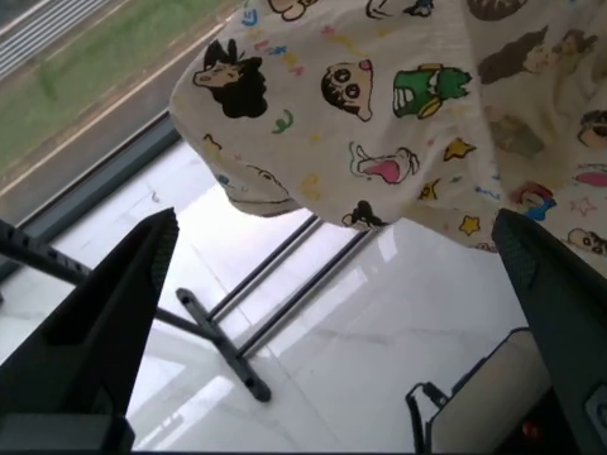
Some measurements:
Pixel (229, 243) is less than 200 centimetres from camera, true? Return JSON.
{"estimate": true}
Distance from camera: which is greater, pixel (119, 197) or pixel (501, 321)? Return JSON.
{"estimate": "pixel (119, 197)"}
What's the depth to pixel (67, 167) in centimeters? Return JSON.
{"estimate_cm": 114.1}
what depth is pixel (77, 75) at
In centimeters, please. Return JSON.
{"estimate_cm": 101.2}
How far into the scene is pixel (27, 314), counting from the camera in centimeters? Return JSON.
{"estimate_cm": 116.9}
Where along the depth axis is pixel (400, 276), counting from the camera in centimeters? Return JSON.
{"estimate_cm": 104.7}
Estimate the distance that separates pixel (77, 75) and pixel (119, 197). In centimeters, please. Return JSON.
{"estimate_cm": 38.1}
